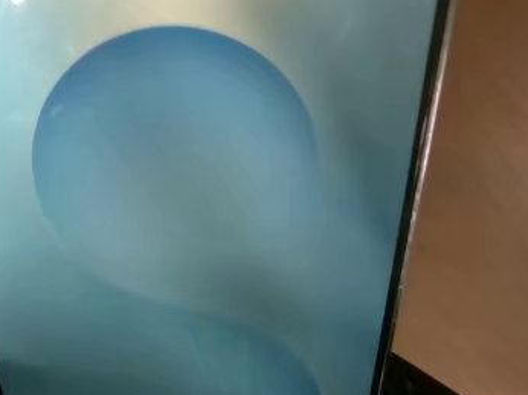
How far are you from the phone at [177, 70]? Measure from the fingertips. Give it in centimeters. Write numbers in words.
six centimetres
